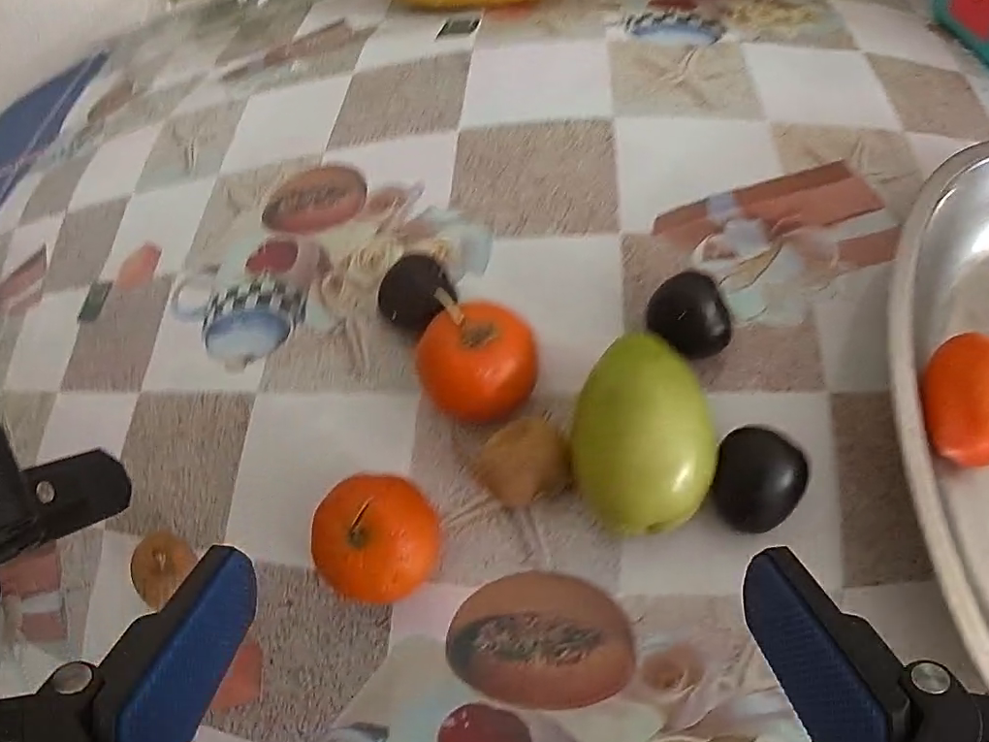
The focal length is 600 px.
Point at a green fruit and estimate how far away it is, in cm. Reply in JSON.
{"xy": [646, 450], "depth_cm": 13.8}
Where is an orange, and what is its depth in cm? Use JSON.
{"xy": [974, 393], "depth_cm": 12.5}
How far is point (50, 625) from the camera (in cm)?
18.7
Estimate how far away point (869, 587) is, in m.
0.14
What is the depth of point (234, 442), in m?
0.20
